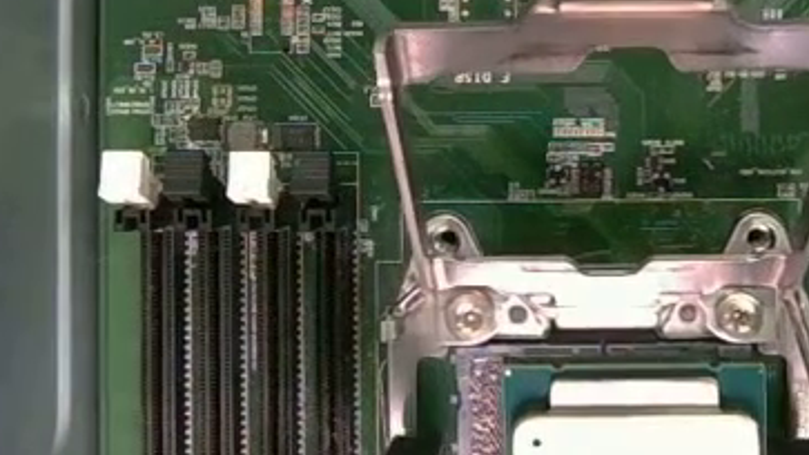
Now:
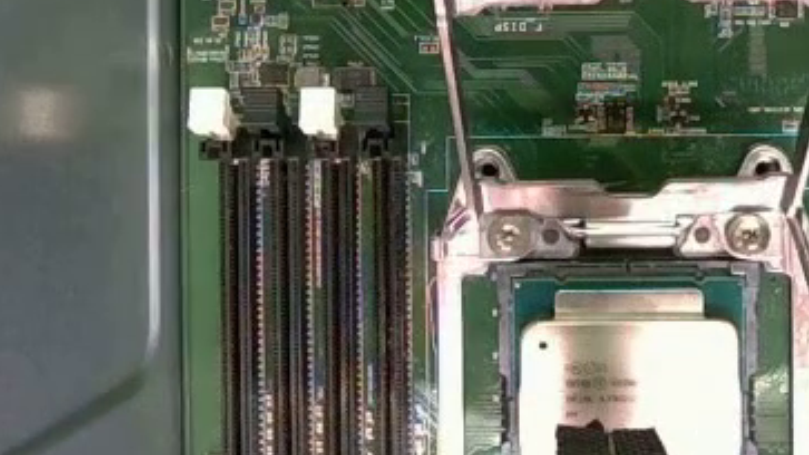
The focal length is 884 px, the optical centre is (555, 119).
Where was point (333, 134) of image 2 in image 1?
[267, 204]
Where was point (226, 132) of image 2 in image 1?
[144, 201]
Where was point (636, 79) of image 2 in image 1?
[614, 136]
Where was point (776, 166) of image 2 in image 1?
[771, 236]
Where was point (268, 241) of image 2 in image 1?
[197, 320]
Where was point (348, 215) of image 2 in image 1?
[288, 290]
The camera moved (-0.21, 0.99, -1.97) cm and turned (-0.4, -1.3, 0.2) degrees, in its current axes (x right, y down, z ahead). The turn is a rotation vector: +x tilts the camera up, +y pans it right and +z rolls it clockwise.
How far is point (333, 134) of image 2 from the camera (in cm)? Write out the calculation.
Match in image 1: (267, 204)
Lens distortion: small
Corrected for the turn = (267, 204) rotated by (0.4, 1.3, -0.2) degrees = (289, 198)
Parallax in y = 198 - 134 = 64 px
Pixels from centre = 198 - 119 = 79 px
Depth = (focal length * move down - pixels from centre * move ahead) / parallax = (884 * 0.99 - 79 * (-1.97)) / 64 = (875.16 - (-155.63)) / 64 = 1030.79 / 64 = 16.1 cm
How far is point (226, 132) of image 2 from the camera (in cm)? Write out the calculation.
Match in image 1: (144, 201)
Lens distortion: small
Corrected for the turn = (144, 201) rotated by (0.4, 1.3, -0.2) degrees = (169, 195)
Parallax in y = 195 - 132 = 63 px
Pixels from centre = 195 - 119 = 76 px
Depth = (focal length * move down - pixels from centre * move ahead) / parallax = (884 * 0.99 - 76 * (-1.97)) / 63 = (875.16 - (-149.72)) / 63 = 1024.88 / 63 = 16.3 cm
